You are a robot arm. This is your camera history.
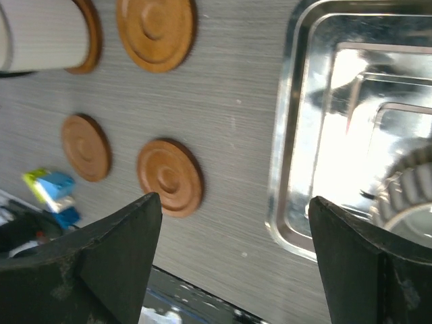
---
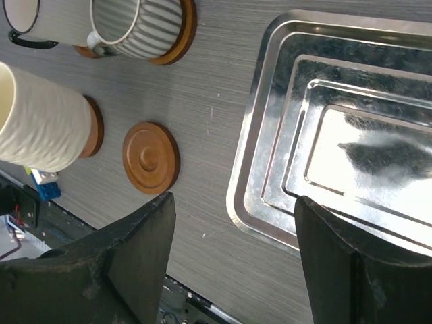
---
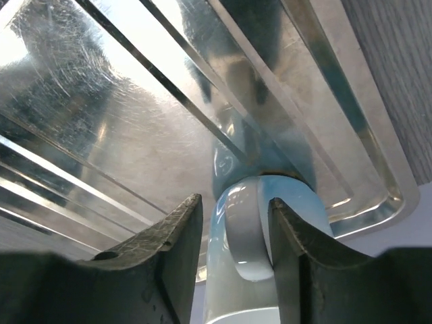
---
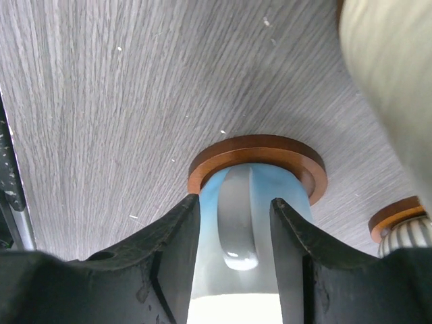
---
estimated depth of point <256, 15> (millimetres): 130
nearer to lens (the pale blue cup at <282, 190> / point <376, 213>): pale blue cup at <282, 190>
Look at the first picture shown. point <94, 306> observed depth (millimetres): 85
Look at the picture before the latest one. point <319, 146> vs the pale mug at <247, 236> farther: point <319, 146>
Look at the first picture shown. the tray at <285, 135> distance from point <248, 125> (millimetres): 45
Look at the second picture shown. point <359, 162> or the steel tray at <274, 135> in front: point <359, 162>
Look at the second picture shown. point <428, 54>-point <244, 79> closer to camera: point <428, 54>
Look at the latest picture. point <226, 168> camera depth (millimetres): 207
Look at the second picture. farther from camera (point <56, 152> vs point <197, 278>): point <197, 278>
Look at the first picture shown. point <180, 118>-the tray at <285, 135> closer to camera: tray at <285, 135>
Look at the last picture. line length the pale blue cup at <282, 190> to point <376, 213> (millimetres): 150
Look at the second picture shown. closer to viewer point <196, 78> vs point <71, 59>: point <196, 78>
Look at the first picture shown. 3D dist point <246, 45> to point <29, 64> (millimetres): 246
